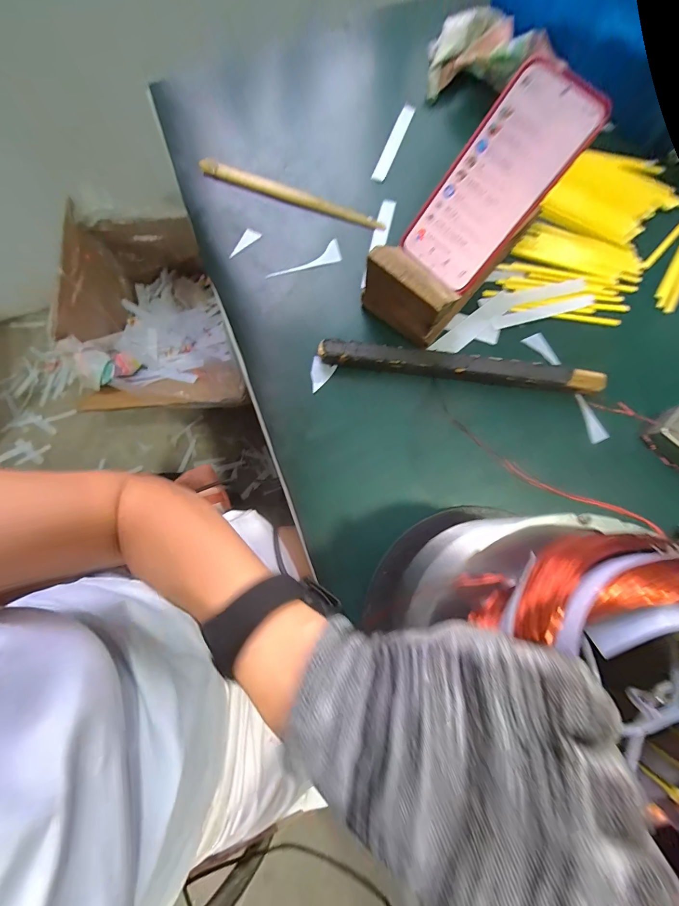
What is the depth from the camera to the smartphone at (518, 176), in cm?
31.7
